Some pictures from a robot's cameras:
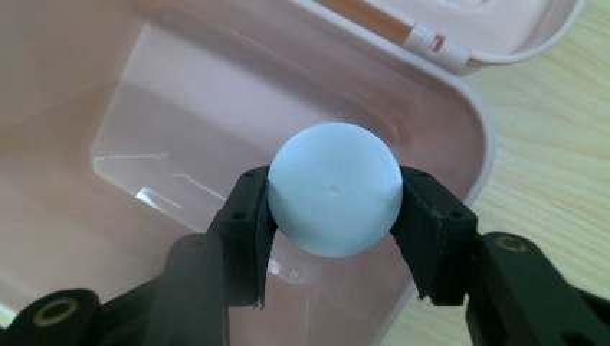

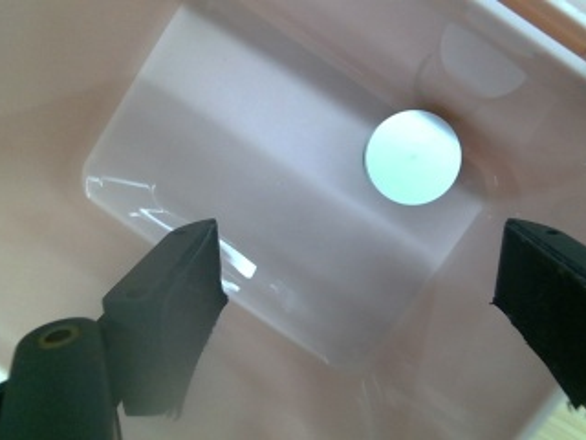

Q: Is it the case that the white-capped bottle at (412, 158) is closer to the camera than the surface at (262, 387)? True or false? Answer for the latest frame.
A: True.
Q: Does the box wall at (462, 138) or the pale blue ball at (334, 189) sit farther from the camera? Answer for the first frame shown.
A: The box wall.
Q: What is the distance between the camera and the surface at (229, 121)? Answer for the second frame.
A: 23.0 cm.
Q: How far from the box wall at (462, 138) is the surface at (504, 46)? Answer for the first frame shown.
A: 3.7 cm.
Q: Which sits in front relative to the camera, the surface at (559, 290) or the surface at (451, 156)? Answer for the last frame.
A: The surface at (559, 290).
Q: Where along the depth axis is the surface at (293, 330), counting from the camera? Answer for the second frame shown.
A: 23.8 cm.
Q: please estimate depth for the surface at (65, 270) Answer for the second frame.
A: 17.6 cm.
